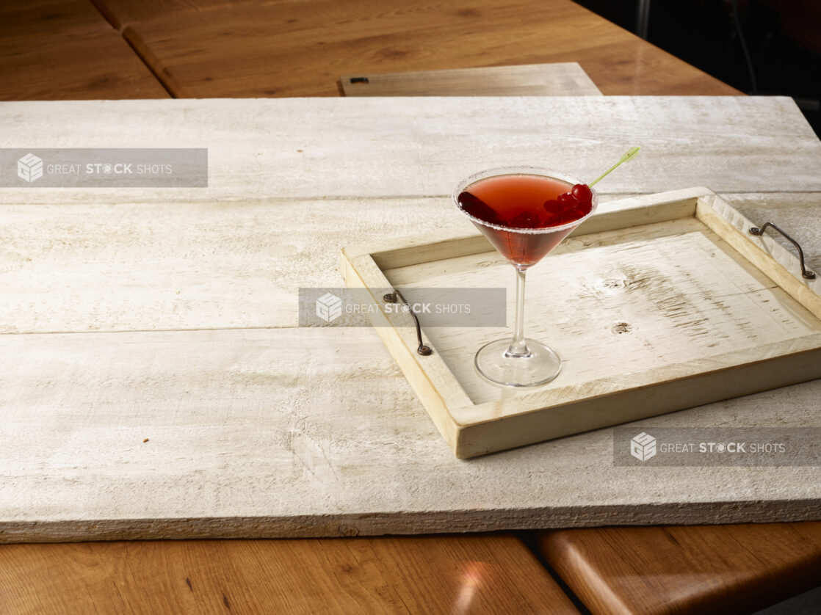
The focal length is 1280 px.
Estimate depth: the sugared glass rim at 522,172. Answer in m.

Roughly 1.084 meters from the viewpoint.

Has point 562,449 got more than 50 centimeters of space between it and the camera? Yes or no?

Yes.

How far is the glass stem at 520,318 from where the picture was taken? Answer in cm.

103.6 centimeters, roughly.

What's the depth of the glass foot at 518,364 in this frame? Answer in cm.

The depth is 103.7 centimeters.

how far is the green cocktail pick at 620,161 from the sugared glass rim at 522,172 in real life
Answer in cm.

approx 8.3 centimeters

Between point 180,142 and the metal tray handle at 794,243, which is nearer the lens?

The metal tray handle at 794,243 is in front.

